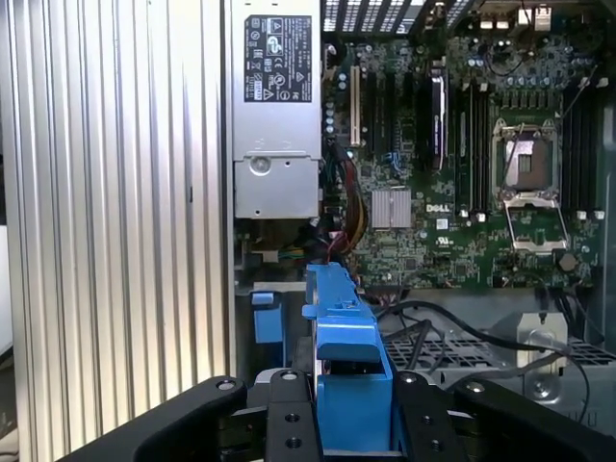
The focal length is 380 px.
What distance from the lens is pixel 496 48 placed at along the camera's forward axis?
425 millimetres

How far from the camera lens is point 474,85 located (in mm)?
422

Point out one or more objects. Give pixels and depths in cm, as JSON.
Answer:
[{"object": "motherboard", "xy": [462, 192], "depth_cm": 43.3}]

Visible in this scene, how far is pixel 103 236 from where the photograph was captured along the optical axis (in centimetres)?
46.9

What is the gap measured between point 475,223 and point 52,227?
51.4 centimetres

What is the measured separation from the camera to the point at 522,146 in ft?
1.422

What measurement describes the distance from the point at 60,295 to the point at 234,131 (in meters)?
0.352

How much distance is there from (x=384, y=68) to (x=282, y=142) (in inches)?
8.49

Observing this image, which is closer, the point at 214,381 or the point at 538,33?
the point at 214,381

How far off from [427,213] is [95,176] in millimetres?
402

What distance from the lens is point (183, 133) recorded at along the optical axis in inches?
18.10

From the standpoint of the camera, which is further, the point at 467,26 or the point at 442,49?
the point at 467,26

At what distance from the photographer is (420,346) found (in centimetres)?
29.3

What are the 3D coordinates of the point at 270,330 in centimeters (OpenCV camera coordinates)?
(-2.9, 7.5, 30.4)

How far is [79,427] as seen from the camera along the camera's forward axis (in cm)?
47.4

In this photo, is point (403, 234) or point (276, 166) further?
point (403, 234)

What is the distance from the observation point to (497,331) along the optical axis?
39.5cm

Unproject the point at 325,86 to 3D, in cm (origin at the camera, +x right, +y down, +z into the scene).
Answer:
(2.1, -17.0, 42.9)
